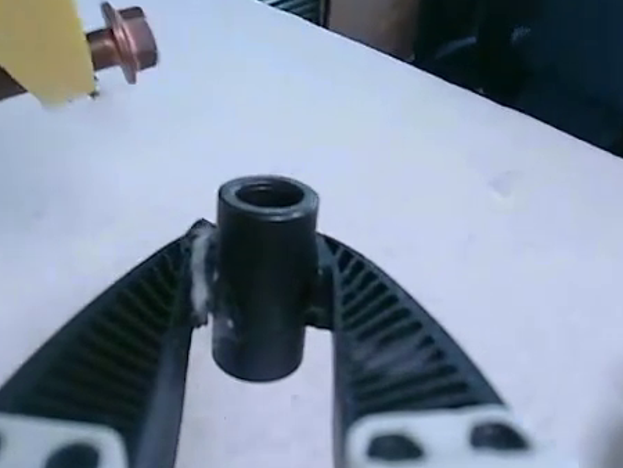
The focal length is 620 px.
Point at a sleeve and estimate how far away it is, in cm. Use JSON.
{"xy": [265, 284], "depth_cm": 12.1}
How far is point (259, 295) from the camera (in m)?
0.12
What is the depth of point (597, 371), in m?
0.28
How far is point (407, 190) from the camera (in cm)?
37.2
